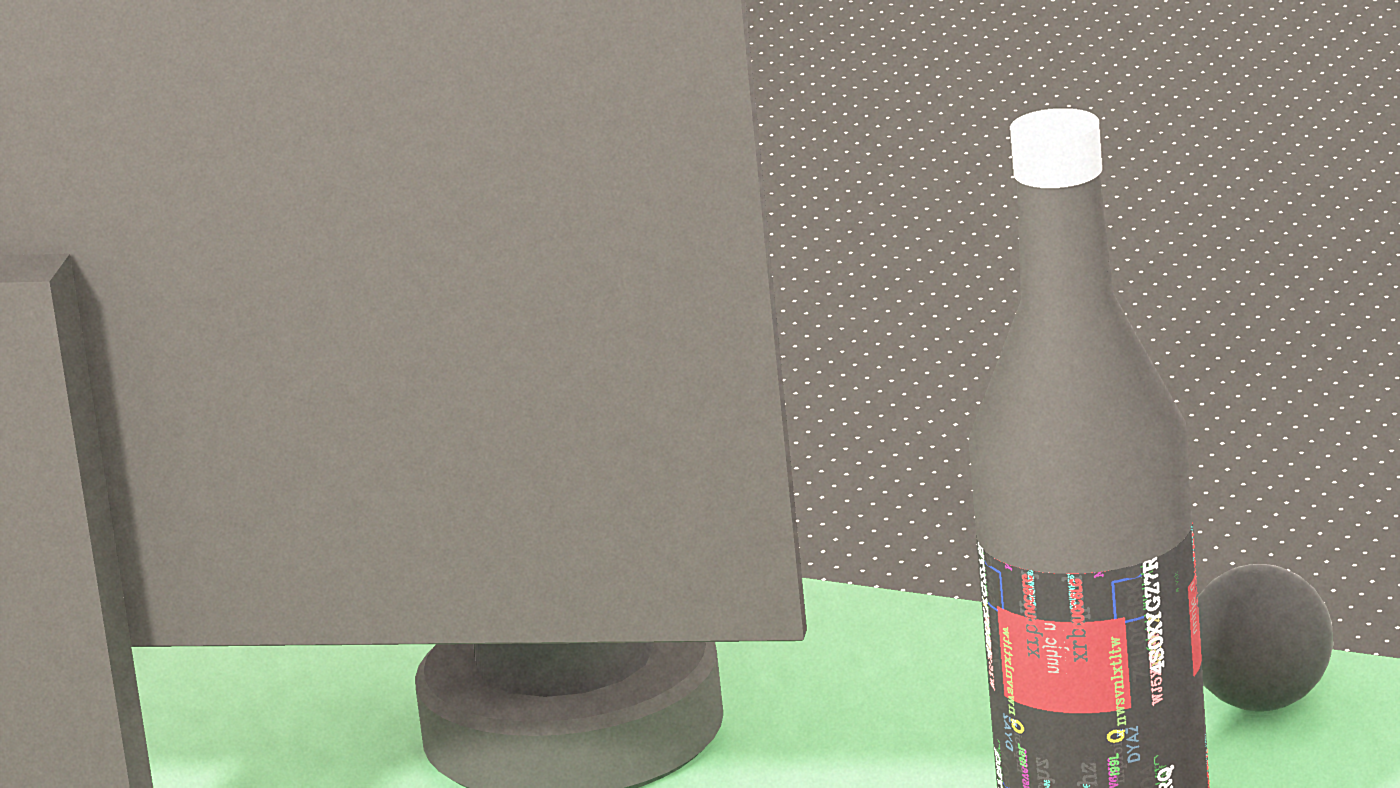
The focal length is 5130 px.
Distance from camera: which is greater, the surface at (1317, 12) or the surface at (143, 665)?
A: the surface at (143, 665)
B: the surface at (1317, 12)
B
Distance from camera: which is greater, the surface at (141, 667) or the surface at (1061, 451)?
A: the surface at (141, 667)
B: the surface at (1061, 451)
A
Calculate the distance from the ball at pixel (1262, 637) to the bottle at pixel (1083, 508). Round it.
0.2 m.
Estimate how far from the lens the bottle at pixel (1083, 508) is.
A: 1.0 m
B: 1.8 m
B
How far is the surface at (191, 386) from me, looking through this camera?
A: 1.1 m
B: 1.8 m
B
